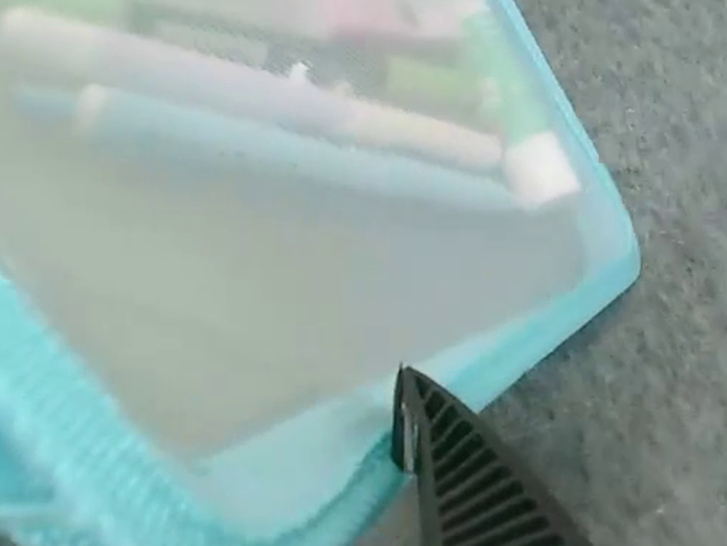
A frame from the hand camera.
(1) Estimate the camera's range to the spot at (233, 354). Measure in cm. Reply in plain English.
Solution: Depth: 16.1 cm.
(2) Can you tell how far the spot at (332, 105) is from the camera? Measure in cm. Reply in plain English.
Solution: Estimated at 19.4 cm.
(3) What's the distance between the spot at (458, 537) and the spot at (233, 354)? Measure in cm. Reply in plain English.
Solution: It's about 9.9 cm.
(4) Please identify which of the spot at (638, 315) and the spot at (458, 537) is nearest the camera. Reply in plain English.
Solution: Closer: the spot at (458, 537)
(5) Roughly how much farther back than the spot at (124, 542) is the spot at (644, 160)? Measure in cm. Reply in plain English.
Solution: That's about 19.0 cm.
